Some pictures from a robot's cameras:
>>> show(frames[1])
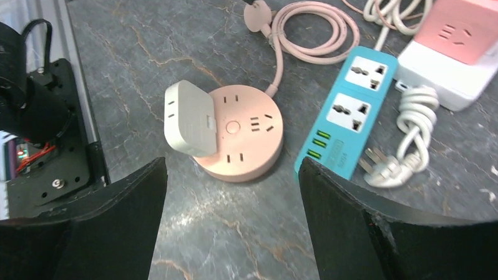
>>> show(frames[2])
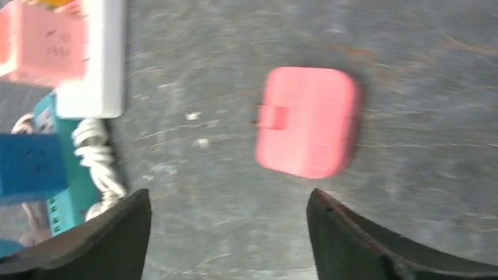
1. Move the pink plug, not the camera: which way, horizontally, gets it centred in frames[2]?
Right.
